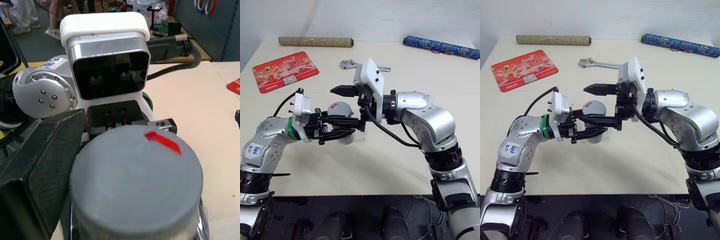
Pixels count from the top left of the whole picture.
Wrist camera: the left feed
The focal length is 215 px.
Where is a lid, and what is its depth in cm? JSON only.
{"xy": [137, 180], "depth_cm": 7.0}
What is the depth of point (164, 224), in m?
0.060
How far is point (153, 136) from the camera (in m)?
0.085
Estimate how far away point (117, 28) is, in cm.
11.0
